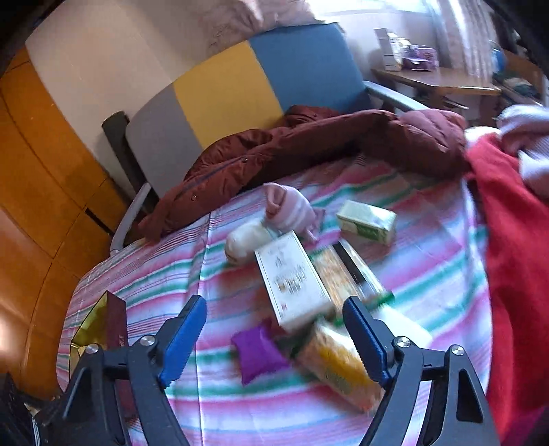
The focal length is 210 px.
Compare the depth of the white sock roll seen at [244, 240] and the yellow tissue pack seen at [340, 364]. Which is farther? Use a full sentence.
Of the white sock roll seen at [244, 240] and the yellow tissue pack seen at [340, 364], the camera is farther from the white sock roll.
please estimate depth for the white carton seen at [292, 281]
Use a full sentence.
Seen from the camera, the white carton seen at [292, 281] lies at a depth of 7.9 in.
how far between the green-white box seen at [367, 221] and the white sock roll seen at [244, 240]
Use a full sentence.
The white sock roll seen at [244, 240] lies at a distance from the green-white box seen at [367, 221] of about 6.0 in.
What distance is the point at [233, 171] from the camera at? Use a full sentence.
The range from the camera to the point at [233, 171] is 15.3 in.
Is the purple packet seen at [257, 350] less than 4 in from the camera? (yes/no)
no
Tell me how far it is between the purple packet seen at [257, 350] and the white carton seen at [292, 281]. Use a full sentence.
Measured point to point, the purple packet seen at [257, 350] and the white carton seen at [292, 281] are 3.1 in apart.
